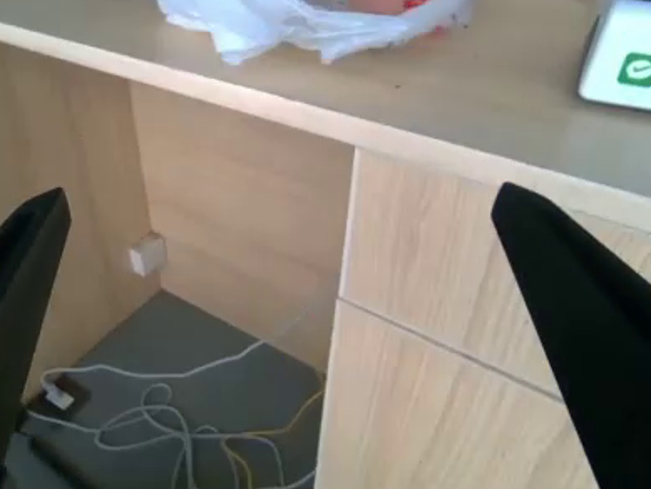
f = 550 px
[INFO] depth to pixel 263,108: 37.1 cm
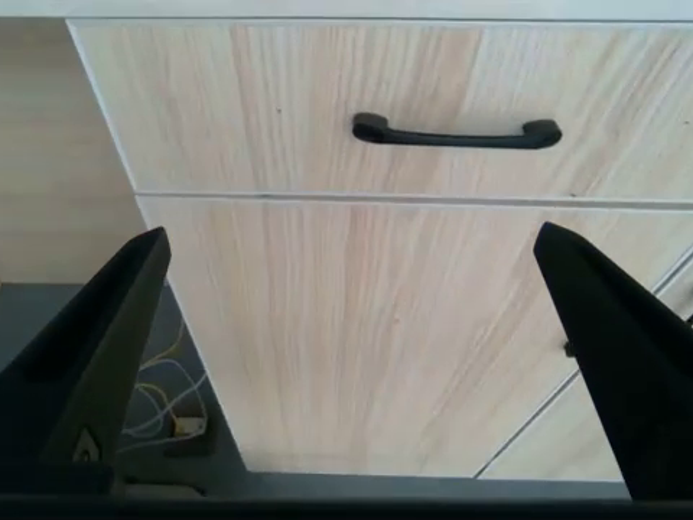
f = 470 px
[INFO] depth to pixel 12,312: 123.9 cm
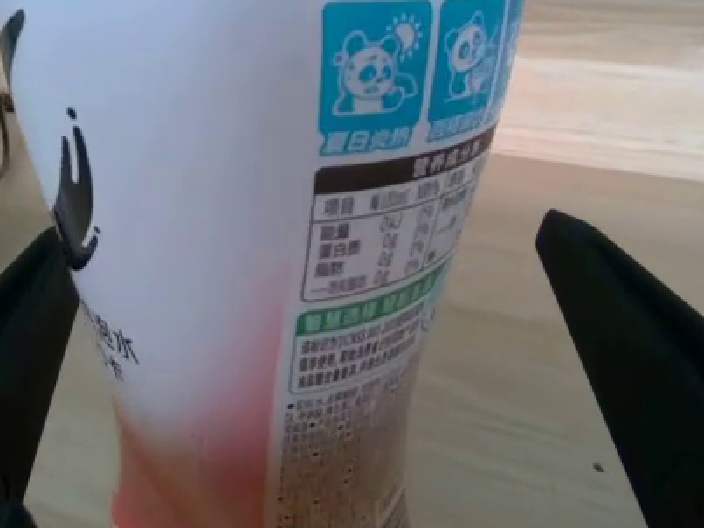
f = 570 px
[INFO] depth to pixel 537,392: 28.1 cm
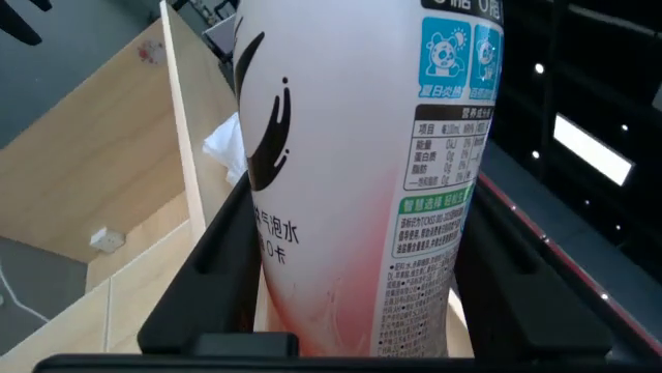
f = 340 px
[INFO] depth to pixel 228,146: 44.5 cm
